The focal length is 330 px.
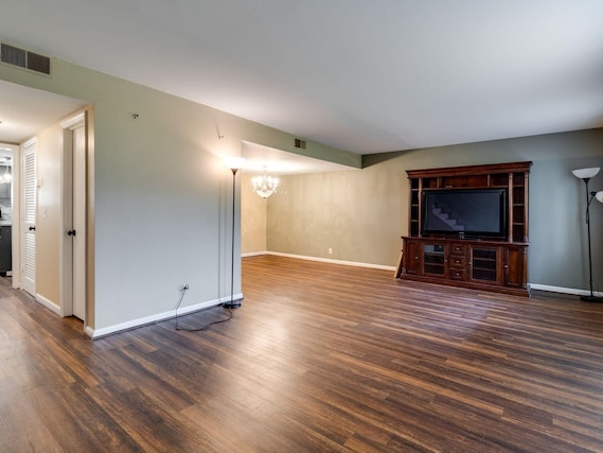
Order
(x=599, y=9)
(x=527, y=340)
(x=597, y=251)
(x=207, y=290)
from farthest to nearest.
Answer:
(x=597, y=251) → (x=207, y=290) → (x=527, y=340) → (x=599, y=9)

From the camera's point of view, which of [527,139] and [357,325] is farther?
[527,139]

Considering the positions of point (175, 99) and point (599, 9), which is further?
point (175, 99)

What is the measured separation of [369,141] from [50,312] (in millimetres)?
5478

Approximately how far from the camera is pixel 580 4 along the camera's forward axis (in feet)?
6.98

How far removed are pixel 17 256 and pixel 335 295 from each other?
4.84 metres

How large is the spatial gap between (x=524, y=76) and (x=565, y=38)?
2.38ft

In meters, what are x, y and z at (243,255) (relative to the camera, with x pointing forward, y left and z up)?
(9.03, 1.59, -0.78)

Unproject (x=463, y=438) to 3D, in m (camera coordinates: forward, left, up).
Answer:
(1.85, -0.90, -1.18)

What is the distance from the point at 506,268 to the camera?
5.34 m

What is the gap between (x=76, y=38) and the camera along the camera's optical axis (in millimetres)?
2551

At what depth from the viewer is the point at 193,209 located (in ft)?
13.3

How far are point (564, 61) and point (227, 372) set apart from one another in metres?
3.88

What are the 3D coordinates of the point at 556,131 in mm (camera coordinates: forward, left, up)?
(5302, -4066, 1517)

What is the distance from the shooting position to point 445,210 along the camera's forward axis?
242 inches

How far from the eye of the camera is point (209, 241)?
423 centimetres

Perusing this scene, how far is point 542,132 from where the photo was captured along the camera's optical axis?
538 centimetres

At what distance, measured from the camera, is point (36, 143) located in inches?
173

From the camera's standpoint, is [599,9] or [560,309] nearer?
[599,9]

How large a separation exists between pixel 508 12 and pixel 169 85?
9.91ft

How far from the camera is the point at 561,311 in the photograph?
433 centimetres

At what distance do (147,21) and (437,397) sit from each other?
10.8 ft

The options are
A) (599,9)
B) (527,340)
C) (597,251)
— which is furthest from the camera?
(597,251)
